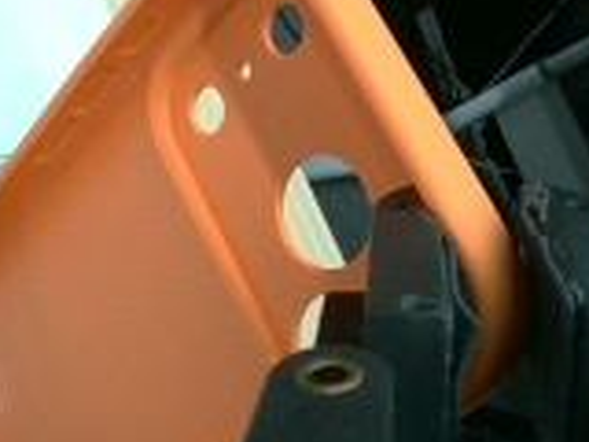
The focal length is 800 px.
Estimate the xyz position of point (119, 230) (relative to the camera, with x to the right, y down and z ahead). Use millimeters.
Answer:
(-27, 1, 132)

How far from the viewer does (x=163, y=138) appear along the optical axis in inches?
4.65

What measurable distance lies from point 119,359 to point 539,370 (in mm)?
82

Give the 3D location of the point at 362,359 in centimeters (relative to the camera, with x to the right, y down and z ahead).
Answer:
(0.6, 1.2, 6.9)

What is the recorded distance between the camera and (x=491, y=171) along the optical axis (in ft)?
5.99

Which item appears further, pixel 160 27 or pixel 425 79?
pixel 425 79

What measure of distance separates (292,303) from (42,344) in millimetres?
73

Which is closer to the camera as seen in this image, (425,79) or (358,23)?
(358,23)

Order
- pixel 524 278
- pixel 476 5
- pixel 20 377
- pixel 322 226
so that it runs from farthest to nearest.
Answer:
pixel 476 5 → pixel 322 226 → pixel 20 377 → pixel 524 278

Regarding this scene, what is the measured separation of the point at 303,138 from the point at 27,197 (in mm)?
69

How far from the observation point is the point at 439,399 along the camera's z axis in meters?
0.07

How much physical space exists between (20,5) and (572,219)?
0.780ft

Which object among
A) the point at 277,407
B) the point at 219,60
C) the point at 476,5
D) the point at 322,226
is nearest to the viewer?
the point at 277,407

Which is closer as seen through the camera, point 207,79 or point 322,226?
point 207,79

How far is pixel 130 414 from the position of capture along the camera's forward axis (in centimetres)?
14.5

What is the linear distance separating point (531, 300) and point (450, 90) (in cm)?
182.6

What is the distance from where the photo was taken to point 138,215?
127 millimetres

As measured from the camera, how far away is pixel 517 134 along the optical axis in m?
1.54

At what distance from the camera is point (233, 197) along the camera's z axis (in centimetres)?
11.1

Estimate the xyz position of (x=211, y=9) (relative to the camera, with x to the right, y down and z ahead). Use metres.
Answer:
(-0.010, -0.027, 0.105)

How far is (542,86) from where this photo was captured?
1468 millimetres

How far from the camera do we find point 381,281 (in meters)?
0.08

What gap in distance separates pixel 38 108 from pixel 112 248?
0.15 m
